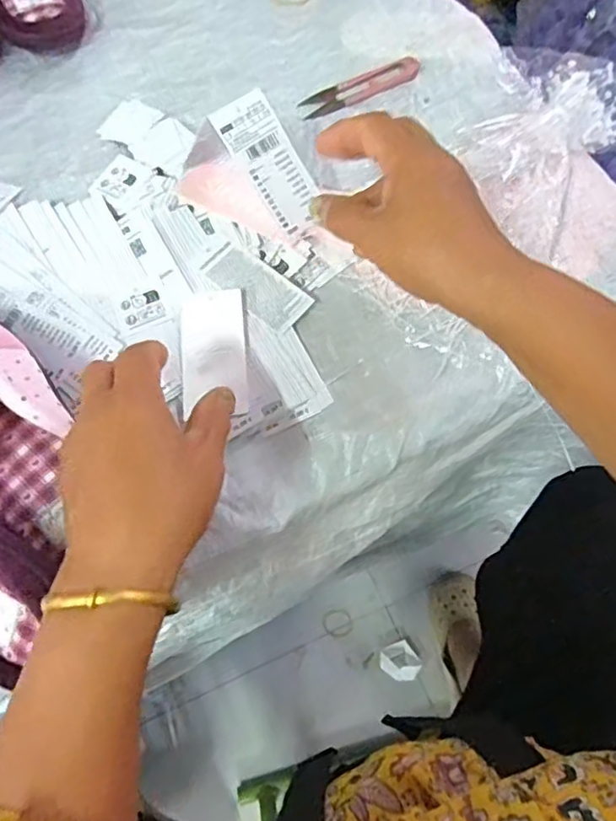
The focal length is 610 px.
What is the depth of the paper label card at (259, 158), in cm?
42.4
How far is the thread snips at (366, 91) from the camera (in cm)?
52.1
